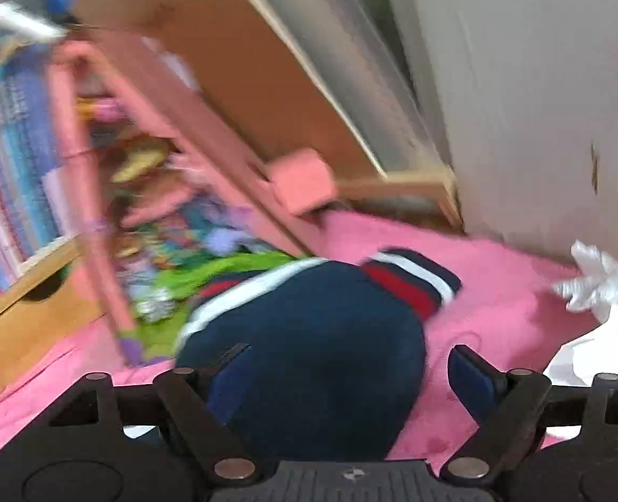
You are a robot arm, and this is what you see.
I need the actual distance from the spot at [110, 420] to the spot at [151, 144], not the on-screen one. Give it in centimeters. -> I get 16.4 cm.
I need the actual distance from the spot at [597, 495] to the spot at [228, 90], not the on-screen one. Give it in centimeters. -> I get 21.7 cm.
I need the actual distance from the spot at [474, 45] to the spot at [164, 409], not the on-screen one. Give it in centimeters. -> I get 21.6 cm.
